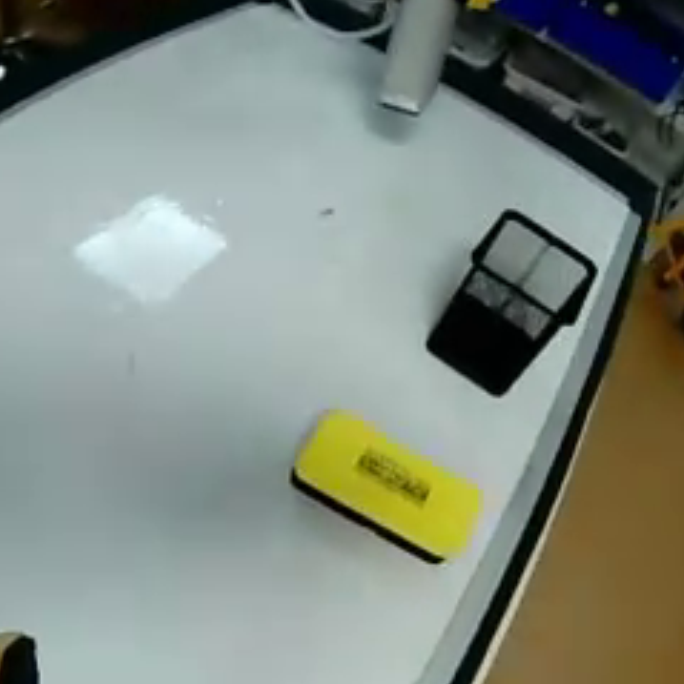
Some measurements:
Operator: Along whichever side is longest, how long is the yellow eraser?
Robot: 11.1 cm
Operator: Set the gripper width for the yellow eraser: how wide is it?
Robot: 5.2 cm
